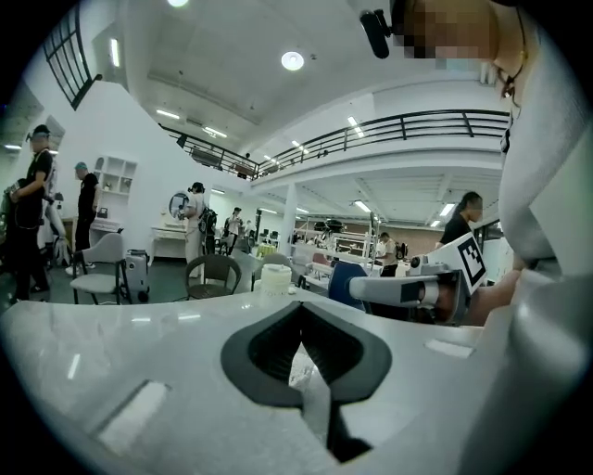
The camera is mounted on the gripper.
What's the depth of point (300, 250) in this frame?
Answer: ~111.8 inches.
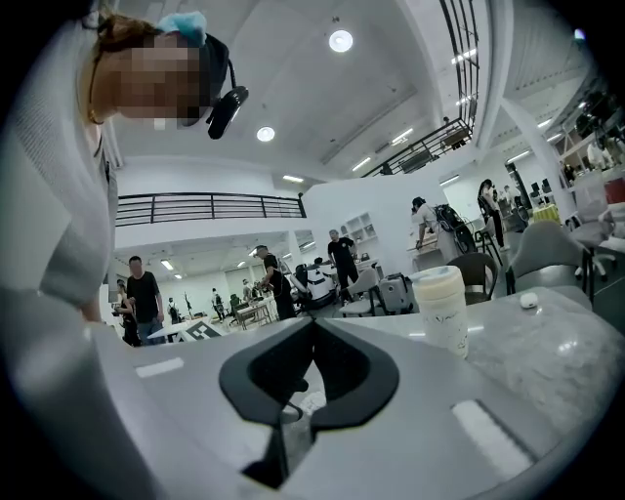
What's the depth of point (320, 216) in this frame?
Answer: ~178.6 inches.
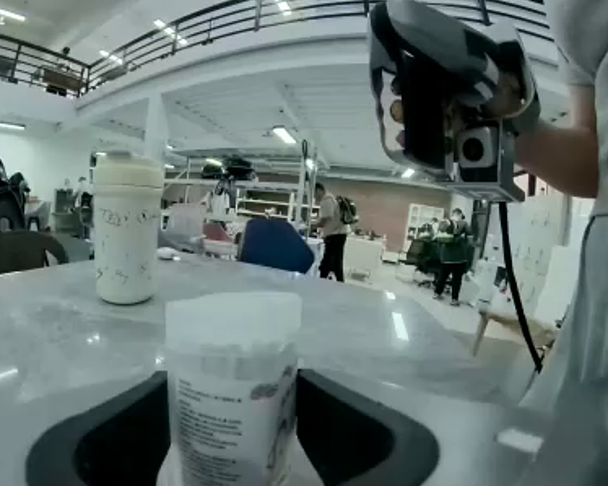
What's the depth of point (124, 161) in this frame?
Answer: ~8.5 inches.
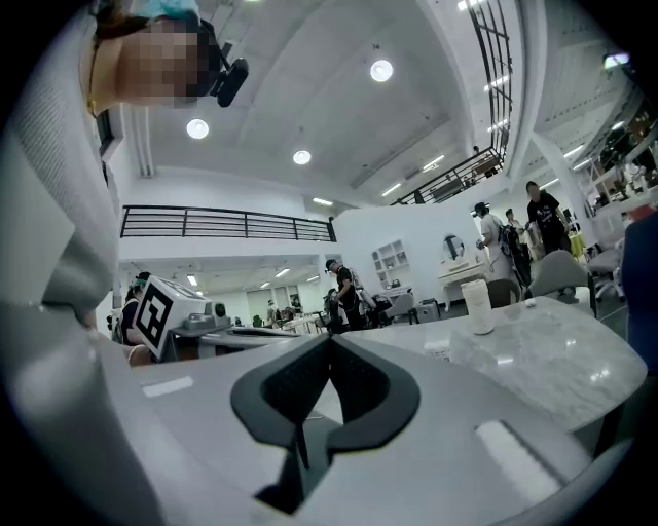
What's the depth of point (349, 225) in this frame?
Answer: ~194.2 inches.
